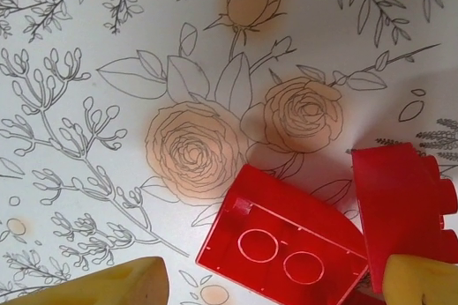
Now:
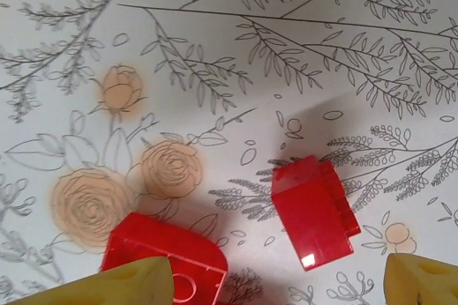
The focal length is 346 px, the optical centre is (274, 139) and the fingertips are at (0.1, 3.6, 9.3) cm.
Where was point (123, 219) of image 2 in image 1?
[235, 172]
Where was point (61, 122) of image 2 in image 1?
[167, 37]
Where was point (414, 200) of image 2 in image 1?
out of view
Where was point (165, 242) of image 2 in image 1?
[290, 210]
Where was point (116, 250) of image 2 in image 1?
[232, 213]
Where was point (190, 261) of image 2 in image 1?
[321, 237]
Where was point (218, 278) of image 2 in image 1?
[355, 263]
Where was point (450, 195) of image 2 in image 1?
out of view
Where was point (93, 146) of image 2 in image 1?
[205, 74]
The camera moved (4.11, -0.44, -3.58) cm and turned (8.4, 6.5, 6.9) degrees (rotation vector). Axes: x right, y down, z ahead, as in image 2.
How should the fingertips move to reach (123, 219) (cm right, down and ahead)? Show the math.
Match in image 1: (235, 172)
Lens distortion: small
Without the rotation = (235, 172) rotated by (-8.4, -6.5, -6.9) degrees = (201, 233)
Parallax in x = 201 - 123 = 78 px
Pixels from centre = 201 - 274 = -73 px
Depth = (focal length * move right - pixels from centre * move ahead) / parallax = (346 * 4.11 - (-73) * (-3.58)) / 78 = (1422.06 - 261.34) / 78 = 1160.72 / 78 = 14.9 cm
Right of the camera = (x - centre x) * depth / focal length = (123 - 274) * 14.9 / 346 = -6.5 cm
Down from the camera = (y - centre y) * depth / focal length = (219 - 139) * 14.9 / 346 = 3.4 cm
Offset = (right, down, depth) - fingertips = (-6.5, 3.4, 14.9) - (0.1, 3.6, 9.3) = (-6.6, -0.2, 5.6) cm
If I closed now, would that point be between the fingertips? no
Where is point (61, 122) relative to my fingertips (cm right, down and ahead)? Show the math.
Match in image 1: (167, 37)
Lens distortion: small
Without the rotation = (167, 37) rotated by (-8.4, -6.5, -6.9) degrees = (117, 103)
Parallax in x = 117 - 61 = 56 px
Pixels from centre = 117 - 274 = -157 px
Depth = (focal length * move right - pixels from centre * move ahead) / parallax = (346 * 4.11 - (-157) * (-3.58)) / 56 = (1422.06 - 562.06) / 56 = 860 / 56 = 15.4 cm
Right of the camera = (x - centre x) * depth / focal length = (61 - 274) * 15.4 / 346 = -9.5 cm
Down from the camera = (y - centre y) * depth / focal length = (122 - 139) * 15.4 / 346 = -0.8 cm
Offset = (right, down, depth) - fingertips = (-9.5, -0.8, 15.4) - (0.1, 3.6, 9.3) = (-9.6, -4.4, 6.1) cm
If I closed now, would that point be between the fingertips? no
